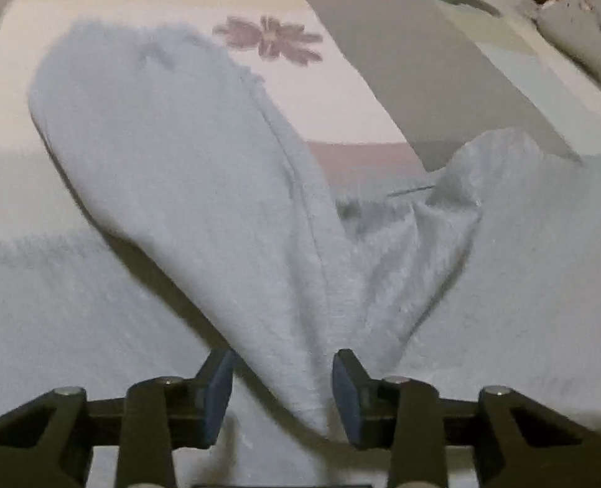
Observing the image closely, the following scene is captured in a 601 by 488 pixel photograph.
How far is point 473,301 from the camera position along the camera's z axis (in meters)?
0.26

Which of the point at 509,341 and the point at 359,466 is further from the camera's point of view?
the point at 509,341

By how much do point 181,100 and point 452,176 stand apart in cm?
19.6

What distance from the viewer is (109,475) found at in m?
0.16

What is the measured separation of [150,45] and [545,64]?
0.59 meters

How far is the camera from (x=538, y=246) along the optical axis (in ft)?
1.01

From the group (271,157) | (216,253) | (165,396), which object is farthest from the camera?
(271,157)

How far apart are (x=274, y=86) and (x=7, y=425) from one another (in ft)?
1.12

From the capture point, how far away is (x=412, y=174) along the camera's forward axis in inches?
12.70

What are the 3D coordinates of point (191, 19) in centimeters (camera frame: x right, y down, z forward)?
(-10.8, -22.7, 42.1)

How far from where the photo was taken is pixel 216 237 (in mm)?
225

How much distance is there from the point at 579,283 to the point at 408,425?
0.923 ft

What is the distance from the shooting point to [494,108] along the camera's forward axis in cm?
44.9

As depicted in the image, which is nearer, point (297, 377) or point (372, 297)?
point (297, 377)

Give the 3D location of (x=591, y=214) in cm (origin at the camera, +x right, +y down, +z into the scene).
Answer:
(25.8, -2.7, 35.3)

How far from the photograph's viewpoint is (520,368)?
240 millimetres

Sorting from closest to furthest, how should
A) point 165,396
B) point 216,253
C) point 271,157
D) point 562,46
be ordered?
point 165,396
point 216,253
point 271,157
point 562,46

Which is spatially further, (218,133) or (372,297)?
(218,133)

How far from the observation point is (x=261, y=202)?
0.25 metres

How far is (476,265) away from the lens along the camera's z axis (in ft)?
0.92

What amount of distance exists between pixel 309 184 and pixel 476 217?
0.12 meters

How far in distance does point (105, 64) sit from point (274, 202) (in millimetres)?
179

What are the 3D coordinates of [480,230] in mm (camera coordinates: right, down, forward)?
(123, -10, 300)
